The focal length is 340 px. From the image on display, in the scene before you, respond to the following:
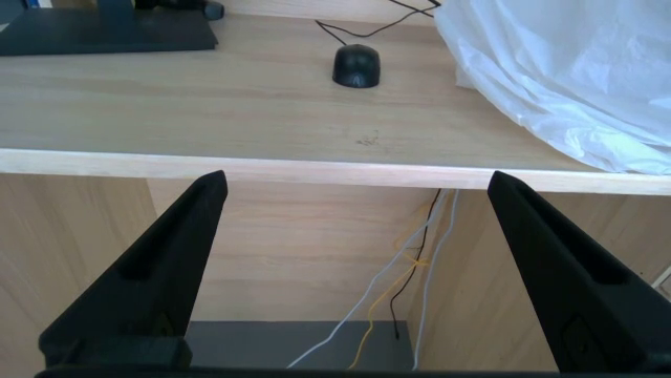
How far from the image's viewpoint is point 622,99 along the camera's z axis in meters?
0.22

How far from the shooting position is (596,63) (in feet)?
0.71

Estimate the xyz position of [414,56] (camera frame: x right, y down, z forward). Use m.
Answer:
(0.111, -0.183, 0.439)

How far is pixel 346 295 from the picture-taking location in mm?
1019

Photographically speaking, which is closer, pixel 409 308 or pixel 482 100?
pixel 482 100

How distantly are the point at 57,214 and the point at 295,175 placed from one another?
1.509ft

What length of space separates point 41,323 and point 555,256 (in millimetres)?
626

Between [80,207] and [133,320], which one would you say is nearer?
[133,320]

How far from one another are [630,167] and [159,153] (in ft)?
1.08

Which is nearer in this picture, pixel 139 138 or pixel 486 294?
pixel 139 138

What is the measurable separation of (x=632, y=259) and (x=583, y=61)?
26.7 cm

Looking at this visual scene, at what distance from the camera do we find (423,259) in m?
0.90

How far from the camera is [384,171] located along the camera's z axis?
0.777 feet

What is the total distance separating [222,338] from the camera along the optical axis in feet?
3.35

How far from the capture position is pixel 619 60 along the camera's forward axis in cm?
21.0

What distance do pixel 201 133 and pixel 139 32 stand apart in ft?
0.84

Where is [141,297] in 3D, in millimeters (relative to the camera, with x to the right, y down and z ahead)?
(-42, 22, 75)

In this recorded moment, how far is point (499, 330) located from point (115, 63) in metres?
0.70

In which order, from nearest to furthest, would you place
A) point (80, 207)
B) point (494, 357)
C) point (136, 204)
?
point (80, 207) → point (494, 357) → point (136, 204)

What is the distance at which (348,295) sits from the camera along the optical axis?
3.344 feet

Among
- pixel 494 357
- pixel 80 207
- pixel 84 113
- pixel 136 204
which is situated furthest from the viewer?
pixel 136 204

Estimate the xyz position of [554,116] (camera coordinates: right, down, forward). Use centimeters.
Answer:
(16.2, -5.8, 24.1)

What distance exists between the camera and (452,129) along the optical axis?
0.930 ft
